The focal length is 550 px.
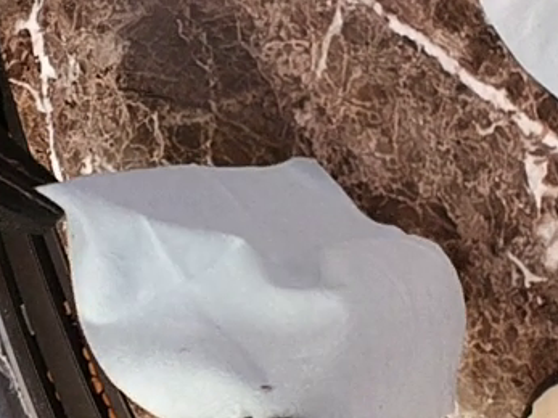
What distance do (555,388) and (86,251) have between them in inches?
5.49

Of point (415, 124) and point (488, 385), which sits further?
point (415, 124)

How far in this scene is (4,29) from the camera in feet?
1.042

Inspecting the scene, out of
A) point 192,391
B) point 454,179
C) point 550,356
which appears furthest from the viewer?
point 454,179

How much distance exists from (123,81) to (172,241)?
0.175 meters

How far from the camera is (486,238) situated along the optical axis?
199mm

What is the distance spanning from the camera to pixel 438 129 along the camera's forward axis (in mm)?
212

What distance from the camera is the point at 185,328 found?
11.8 cm

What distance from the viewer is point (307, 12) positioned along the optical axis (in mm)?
240

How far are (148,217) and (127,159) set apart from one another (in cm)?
14.5

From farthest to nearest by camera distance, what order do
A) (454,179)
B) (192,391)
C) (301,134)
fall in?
(301,134), (454,179), (192,391)

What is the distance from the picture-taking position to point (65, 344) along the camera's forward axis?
10.22 inches

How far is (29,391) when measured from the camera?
0.863 ft

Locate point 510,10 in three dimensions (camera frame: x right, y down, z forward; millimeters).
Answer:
(92, -76, 194)

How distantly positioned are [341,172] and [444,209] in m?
0.045

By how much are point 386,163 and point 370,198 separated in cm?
1.6

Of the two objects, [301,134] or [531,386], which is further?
[301,134]

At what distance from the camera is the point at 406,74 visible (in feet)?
0.721

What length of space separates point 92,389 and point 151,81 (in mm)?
157

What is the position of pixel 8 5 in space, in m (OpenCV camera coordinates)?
(-0.181, -0.134, 0.320)

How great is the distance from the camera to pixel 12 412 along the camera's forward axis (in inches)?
10.34

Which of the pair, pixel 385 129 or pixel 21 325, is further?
pixel 21 325

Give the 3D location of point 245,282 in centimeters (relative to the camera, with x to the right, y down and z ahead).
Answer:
(-0.7, 1.5, 11.6)
